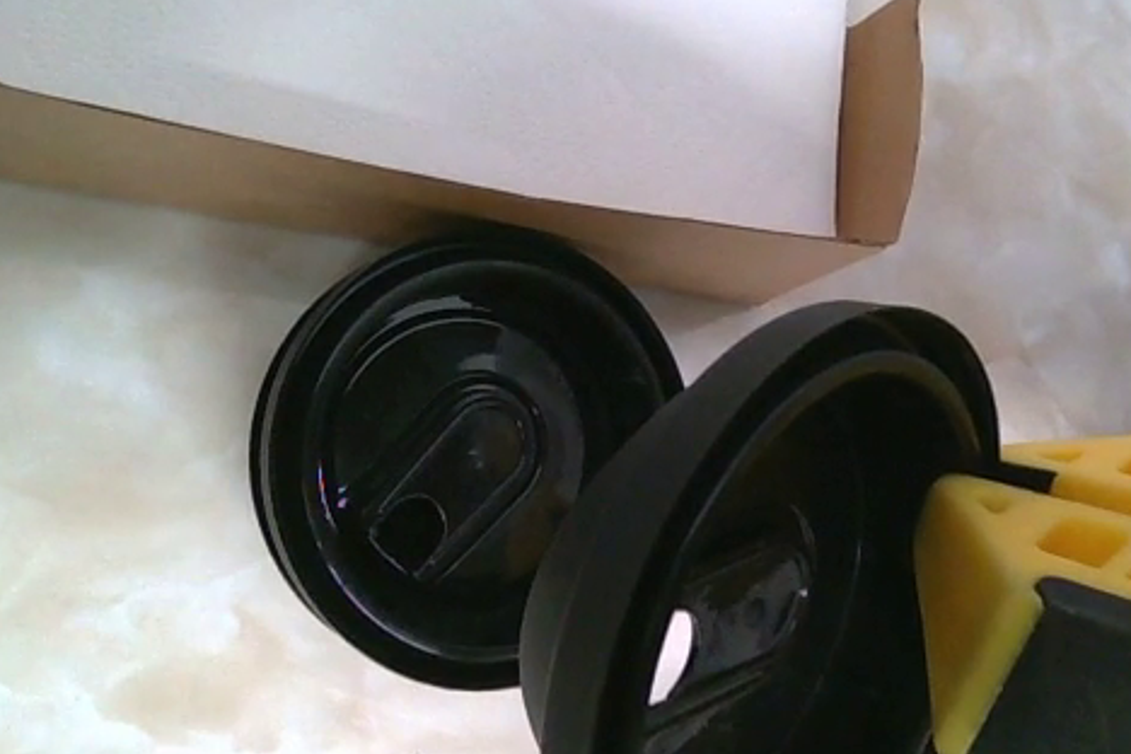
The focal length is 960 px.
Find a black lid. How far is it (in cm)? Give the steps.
Location: (448, 397)
Opposite edges: (335, 627), (550, 243)
Span in pixels = sqrt((550 - 335)^2 + (627 - 243)^2) = 440 px
Actual span ≈ 8.2 cm
Distance = focal length * actual span / span in pixels = 960 * 8.2 / 440 = 17.9 cm
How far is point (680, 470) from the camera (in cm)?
9.9
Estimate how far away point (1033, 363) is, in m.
0.291
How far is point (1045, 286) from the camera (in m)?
0.294
